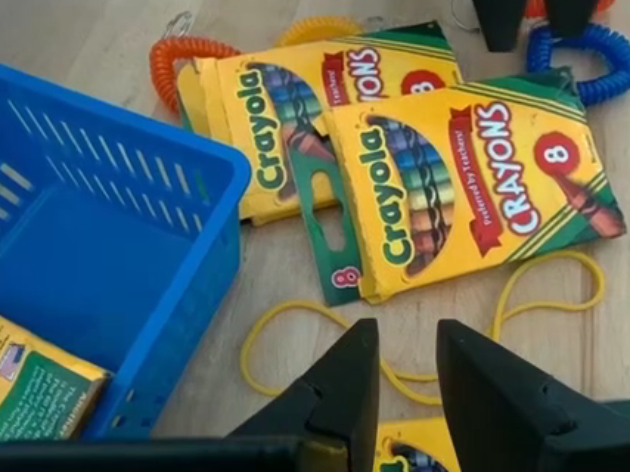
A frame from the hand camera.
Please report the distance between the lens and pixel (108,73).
Estimated at 22.7 cm.
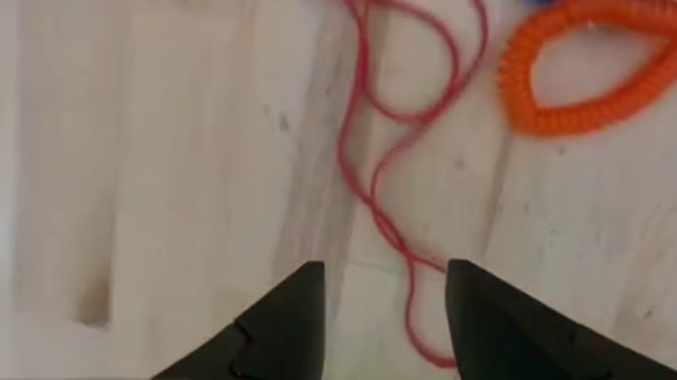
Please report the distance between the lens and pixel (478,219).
Estimated at 17.0 cm.
